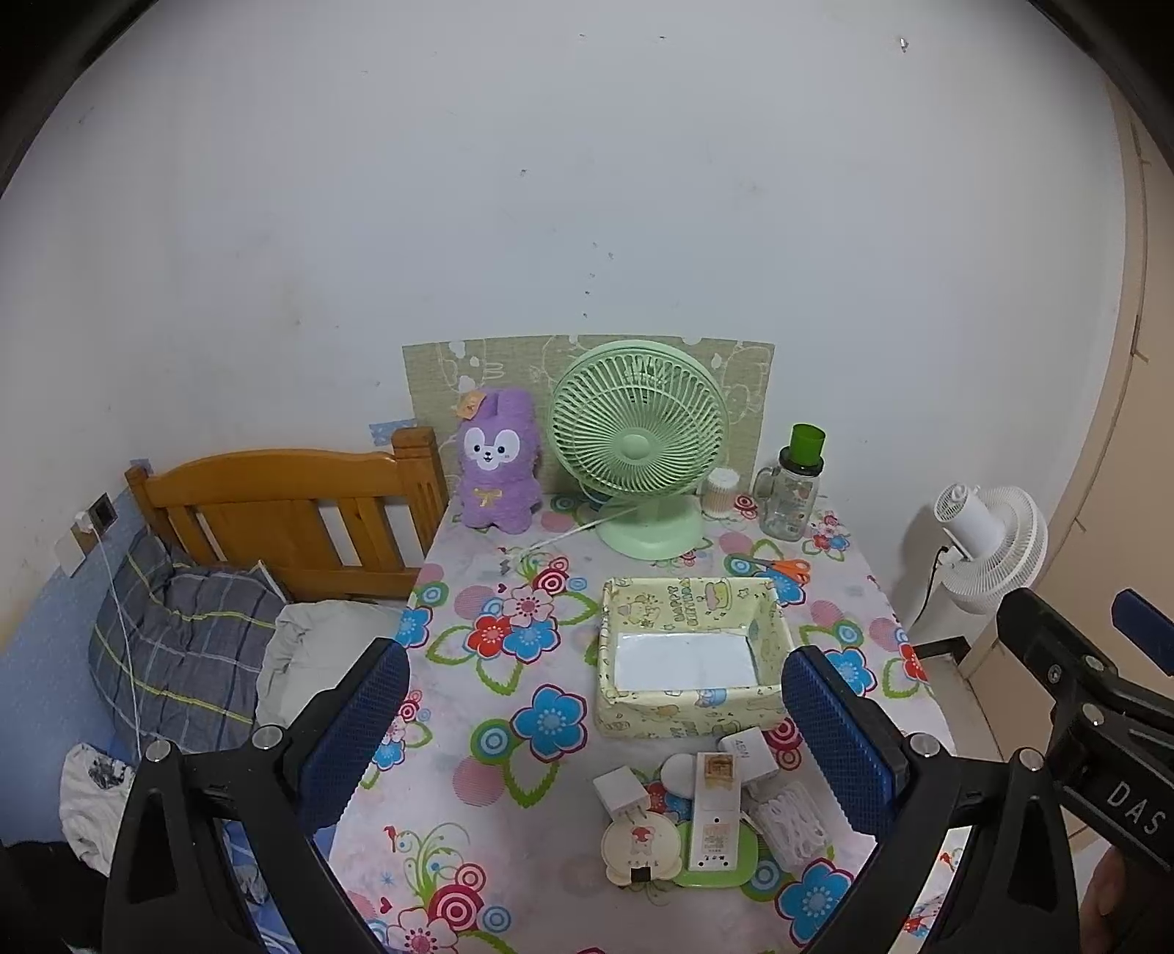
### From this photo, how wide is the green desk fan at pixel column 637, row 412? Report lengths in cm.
Probably around 20.7cm.

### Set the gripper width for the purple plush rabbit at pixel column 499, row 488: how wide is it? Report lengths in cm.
Something like 11.4cm.

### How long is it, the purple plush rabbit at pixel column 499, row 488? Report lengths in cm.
Around 21.6cm long.

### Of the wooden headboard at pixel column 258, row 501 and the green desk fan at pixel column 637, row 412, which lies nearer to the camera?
That would be the green desk fan.

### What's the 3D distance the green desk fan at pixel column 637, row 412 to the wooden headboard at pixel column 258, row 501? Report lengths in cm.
Looks like 81.5cm.

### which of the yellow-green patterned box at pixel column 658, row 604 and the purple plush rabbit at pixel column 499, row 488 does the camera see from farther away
The purple plush rabbit, it's more distant.

